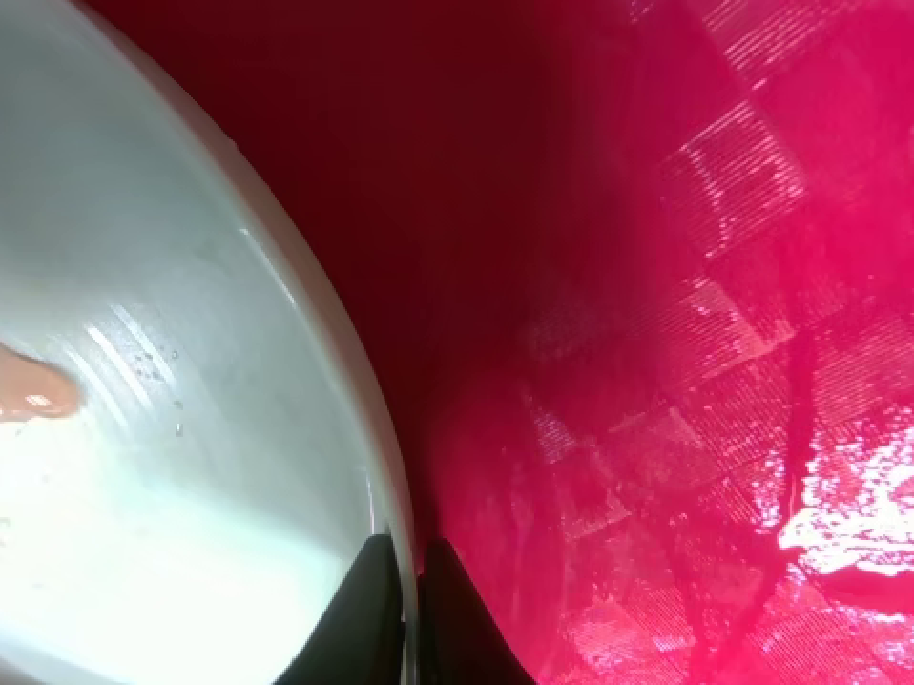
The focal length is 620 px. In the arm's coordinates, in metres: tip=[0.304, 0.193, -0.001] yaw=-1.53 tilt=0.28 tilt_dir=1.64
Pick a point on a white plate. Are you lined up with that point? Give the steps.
White plate: at (168, 516)
Spot straight below the gripper: (418, 532)
Gap right in the image: about -0.050 m
Gap up in the image: about -0.010 m, ignoring height (the point only appears above the landing spot because of the viewpoint)
Image right, in the arm's axes = (cos(yaw), sin(yaw)) = (cos(-1.53), sin(-1.53)) = (0.041, -0.999)
Image up, in the arm's axes = (-sin(yaw), cos(yaw)) = (0.999, 0.041)
Move = gap right * image right + gap up * image up = -0.050 * (0.041, -0.999) + (-0.010) * (0.999, 0.041) = (-0.012, 0.050) m
New position = tip + move = (0.304, 0.193) + (-0.012, 0.050) = (0.292, 0.243) m
Length of the move = sqrt((-0.012)^2 + 0.050^2) = 0.051 m
Lined up (within 0.02 m)? 0.051 >= 0.02, so no
